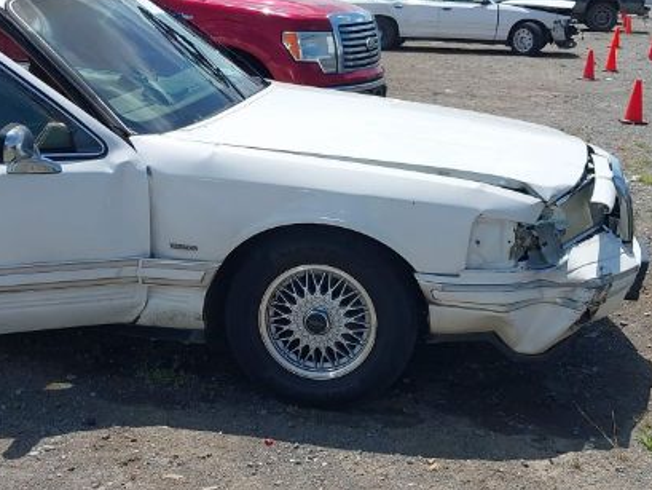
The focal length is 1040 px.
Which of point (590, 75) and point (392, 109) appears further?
point (590, 75)

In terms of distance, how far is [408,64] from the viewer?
18.7 meters

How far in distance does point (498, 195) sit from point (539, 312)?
482 millimetres

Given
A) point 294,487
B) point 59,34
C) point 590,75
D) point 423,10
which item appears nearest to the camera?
point 294,487

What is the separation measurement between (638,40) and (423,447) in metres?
24.8

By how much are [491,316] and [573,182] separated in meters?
0.70

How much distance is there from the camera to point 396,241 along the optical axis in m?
4.00

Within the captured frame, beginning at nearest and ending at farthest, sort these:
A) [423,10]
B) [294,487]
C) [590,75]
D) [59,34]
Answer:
1. [294,487]
2. [59,34]
3. [590,75]
4. [423,10]

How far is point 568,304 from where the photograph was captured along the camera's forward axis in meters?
4.09

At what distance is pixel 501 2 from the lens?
71.1ft

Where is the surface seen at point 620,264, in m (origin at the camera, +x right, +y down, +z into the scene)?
(1.21, 0.08, 4.35)

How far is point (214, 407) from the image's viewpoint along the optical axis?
4.29 m

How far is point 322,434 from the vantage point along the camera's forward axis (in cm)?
409

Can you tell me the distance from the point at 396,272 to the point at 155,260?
966 millimetres

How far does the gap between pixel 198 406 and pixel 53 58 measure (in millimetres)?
1564

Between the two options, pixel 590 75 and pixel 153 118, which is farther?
pixel 590 75

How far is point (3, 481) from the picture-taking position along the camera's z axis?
3696 mm

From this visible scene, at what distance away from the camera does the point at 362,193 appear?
3997 millimetres

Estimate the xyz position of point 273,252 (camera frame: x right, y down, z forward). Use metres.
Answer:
(-0.21, 0.03, 4.11)

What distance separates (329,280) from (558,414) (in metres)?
1.12

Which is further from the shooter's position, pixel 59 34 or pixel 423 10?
pixel 423 10

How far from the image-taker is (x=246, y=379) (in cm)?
451

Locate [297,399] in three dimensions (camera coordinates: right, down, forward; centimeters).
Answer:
(-12, 63, 427)
